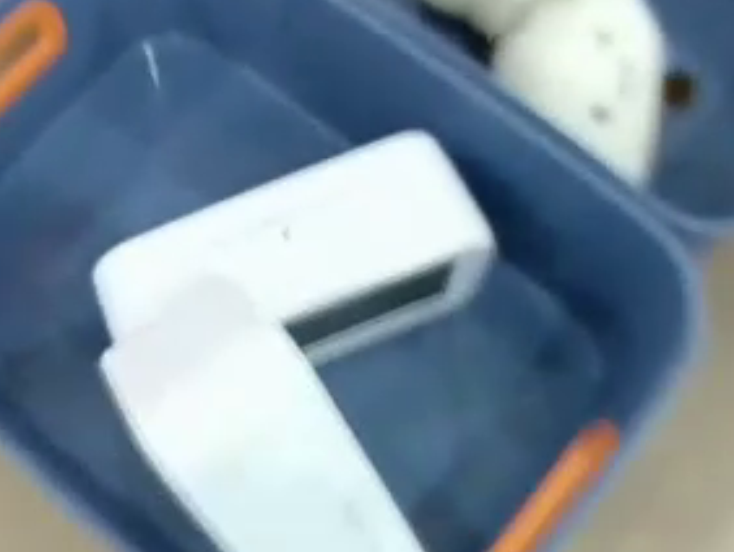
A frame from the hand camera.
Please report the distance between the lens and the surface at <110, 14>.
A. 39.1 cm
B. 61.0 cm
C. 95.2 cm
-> A. 39.1 cm
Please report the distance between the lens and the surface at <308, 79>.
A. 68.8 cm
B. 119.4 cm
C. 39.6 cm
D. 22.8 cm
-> C. 39.6 cm
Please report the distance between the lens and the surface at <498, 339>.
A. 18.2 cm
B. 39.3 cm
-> B. 39.3 cm
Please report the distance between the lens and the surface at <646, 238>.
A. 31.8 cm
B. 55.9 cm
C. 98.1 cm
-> A. 31.8 cm
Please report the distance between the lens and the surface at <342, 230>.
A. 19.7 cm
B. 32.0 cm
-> B. 32.0 cm
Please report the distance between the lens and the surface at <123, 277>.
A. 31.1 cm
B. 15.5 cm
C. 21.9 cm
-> A. 31.1 cm
